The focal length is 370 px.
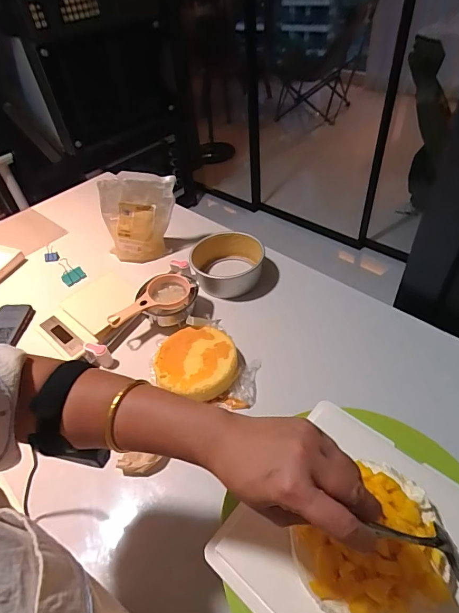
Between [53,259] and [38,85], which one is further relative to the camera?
[38,85]

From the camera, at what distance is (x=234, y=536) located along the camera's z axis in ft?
1.281

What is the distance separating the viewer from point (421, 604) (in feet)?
1.059

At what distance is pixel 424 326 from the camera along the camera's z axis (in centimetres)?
72.7

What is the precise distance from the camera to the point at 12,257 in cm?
96.5

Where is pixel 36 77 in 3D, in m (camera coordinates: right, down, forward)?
(-0.790, -0.935, 1.525)

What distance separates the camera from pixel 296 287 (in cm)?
78.8

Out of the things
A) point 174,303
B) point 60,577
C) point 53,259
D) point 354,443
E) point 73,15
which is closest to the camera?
point 60,577

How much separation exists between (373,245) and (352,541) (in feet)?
7.371

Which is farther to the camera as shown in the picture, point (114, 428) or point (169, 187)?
point (169, 187)

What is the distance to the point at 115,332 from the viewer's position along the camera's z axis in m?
0.741

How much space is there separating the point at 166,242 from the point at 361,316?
0.535 m

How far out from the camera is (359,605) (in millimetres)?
320

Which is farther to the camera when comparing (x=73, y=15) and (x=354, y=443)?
(x=73, y=15)

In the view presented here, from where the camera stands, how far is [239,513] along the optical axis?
0.404 meters

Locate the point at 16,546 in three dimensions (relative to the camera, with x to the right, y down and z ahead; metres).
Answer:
(-0.112, 0.126, 0.197)

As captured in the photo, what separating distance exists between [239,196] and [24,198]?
125.0 cm

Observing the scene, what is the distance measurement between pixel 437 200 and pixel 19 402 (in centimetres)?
68.7

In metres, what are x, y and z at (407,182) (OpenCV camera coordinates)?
(1.144, -0.799, 2.396)

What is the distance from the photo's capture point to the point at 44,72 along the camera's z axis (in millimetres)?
1507

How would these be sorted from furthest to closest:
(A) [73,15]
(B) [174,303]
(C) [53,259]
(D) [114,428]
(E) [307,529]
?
(A) [73,15], (C) [53,259], (B) [174,303], (E) [307,529], (D) [114,428]

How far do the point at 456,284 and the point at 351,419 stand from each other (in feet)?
1.329

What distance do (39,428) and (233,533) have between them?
226 millimetres
